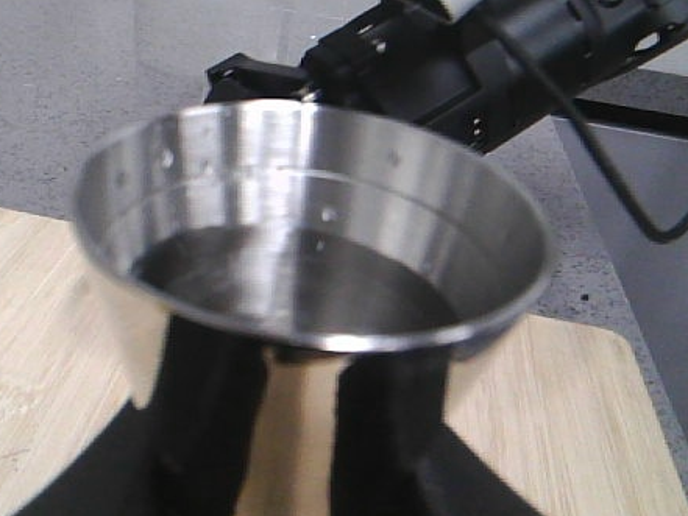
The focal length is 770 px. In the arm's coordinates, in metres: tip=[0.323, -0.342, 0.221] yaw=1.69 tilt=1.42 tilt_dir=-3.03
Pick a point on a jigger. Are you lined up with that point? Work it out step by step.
Jigger: pixel (308, 240)
Where the gripper would land if lowered vertically: (274, 410)
Error right in the image ≈ 0.002 m
Error up in the image ≈ 0.002 m
Image right, in the arm's axes = (cos(yaw), sin(yaw)) = (cos(1.69), sin(1.69)) = (-0.119, 0.993)
Image up, in the arm's axes = (-sin(yaw), cos(yaw)) = (-0.993, -0.119)
Move = error right × image right + error up × image up = 0.002 × (-0.119, 0.993) + 0.002 × (-0.993, -0.119) = (-0.002, 0.002) m
Goal = tip + move = (0.323, -0.342) + (-0.002, 0.002) = (0.321, -0.340) m
Distance to move = √((-0.002)² + 0.002²) = 0.003 m
Lined up (within 0.02 m)? 0.003 < 0.02, so yes
